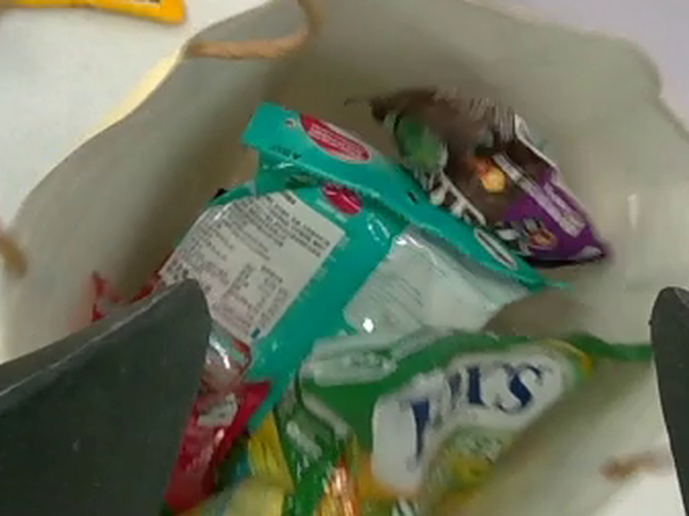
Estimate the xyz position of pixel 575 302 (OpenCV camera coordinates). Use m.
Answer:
(0.092, 0.018, 0.313)

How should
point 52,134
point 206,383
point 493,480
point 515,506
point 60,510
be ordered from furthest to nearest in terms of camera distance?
point 52,134 > point 206,383 > point 493,480 > point 515,506 > point 60,510

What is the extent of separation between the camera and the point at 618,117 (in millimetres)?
289

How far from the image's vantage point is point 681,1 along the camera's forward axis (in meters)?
0.447

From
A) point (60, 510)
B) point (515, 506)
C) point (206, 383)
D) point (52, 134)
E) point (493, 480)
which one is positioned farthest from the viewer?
point (52, 134)

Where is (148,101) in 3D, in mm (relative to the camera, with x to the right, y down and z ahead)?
(-52, -43, 225)

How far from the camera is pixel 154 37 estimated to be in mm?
537

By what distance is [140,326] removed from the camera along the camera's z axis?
129mm

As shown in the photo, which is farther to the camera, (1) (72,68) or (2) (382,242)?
(1) (72,68)

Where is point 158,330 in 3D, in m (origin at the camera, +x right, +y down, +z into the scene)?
(-0.029, 0.011, 0.135)

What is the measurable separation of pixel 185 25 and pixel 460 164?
0.292 meters

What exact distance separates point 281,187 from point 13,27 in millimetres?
310

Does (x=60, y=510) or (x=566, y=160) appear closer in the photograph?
(x=60, y=510)

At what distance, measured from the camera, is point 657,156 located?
0.930 feet

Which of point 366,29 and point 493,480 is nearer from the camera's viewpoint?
point 366,29

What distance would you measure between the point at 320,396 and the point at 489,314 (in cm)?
8.1

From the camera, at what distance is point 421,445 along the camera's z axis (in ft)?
0.797

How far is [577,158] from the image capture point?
1.052ft

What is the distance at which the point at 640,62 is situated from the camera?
263mm

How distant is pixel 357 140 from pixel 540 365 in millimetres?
111

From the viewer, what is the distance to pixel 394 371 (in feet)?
0.810

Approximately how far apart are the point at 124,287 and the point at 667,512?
33.9cm

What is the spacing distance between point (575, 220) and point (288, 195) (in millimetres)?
116
